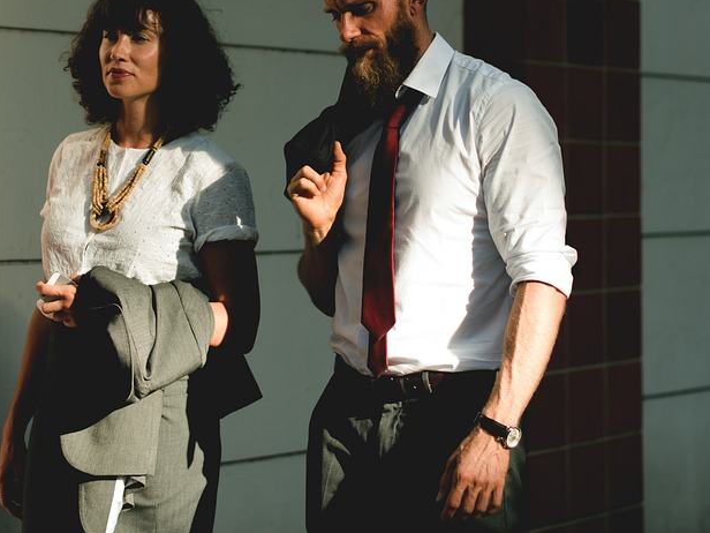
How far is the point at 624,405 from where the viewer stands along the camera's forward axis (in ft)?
15.2

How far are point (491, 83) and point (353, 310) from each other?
536 millimetres

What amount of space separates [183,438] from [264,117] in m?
1.52

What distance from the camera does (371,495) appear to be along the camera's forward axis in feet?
8.61

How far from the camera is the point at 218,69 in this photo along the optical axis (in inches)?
114

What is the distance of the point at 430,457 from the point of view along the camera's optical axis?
2553 millimetres

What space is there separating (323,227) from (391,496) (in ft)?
1.81

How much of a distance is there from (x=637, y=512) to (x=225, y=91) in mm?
2566

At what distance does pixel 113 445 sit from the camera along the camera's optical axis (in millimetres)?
2595

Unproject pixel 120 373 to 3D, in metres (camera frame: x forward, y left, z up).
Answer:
(2.50, 0.45, -0.20)

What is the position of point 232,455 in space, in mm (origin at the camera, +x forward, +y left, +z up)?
(3995, 373, -573)

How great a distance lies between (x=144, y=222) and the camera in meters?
2.70

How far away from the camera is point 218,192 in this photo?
9.03 ft

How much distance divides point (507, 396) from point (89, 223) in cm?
98

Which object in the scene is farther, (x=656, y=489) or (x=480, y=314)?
(x=656, y=489)

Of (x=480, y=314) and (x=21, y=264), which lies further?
(x=21, y=264)

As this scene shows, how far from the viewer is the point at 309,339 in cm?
416

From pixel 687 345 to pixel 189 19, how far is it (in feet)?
9.66

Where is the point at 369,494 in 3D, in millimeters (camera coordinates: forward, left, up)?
(2627, -29, -456)

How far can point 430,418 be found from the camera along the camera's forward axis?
255 cm

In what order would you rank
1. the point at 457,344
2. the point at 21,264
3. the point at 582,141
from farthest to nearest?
the point at 582,141 > the point at 21,264 > the point at 457,344

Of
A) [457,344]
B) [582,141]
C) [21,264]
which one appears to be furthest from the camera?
[582,141]

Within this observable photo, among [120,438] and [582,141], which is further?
[582,141]
